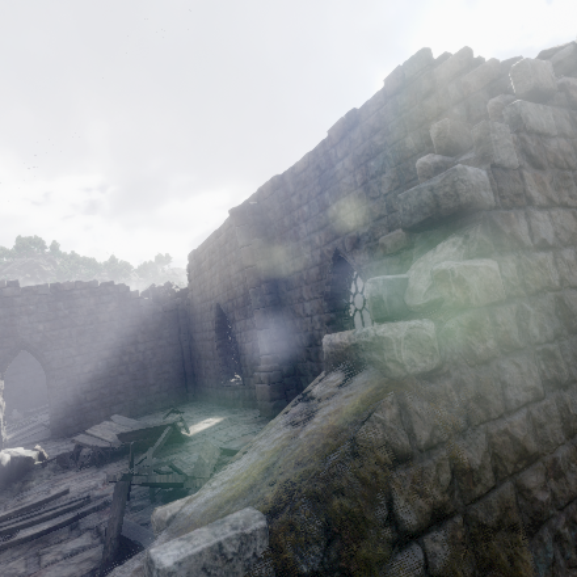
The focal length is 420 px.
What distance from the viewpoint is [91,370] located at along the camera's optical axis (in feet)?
64.5

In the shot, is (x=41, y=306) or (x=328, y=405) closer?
(x=328, y=405)

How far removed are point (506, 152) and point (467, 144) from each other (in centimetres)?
64

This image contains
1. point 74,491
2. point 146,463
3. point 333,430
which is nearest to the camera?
point 333,430

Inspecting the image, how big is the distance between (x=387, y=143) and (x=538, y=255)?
516cm

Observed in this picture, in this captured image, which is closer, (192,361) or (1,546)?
(1,546)

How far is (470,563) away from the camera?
2685 millimetres

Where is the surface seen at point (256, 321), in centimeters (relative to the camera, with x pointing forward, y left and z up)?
(1325, 96, -101)

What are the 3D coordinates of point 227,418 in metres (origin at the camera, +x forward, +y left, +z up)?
(14.71, 2.02, -4.40)

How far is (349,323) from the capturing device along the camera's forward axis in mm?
10871

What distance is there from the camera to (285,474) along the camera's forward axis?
2375 millimetres

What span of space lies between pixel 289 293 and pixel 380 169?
505cm

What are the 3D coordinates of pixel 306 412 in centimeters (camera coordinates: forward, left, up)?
(295, -13, -85)

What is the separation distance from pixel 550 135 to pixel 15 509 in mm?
11140

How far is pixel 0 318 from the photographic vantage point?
60.4ft

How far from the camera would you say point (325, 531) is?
228 cm

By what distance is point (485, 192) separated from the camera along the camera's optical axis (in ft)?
11.2

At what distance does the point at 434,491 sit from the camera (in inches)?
105

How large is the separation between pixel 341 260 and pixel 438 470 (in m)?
7.66

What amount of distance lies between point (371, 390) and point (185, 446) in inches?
407

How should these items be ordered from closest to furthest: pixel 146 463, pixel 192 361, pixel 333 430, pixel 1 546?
pixel 333 430 < pixel 1 546 < pixel 146 463 < pixel 192 361

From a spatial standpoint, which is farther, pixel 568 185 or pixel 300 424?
pixel 568 185

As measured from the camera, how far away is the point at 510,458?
10.1 feet
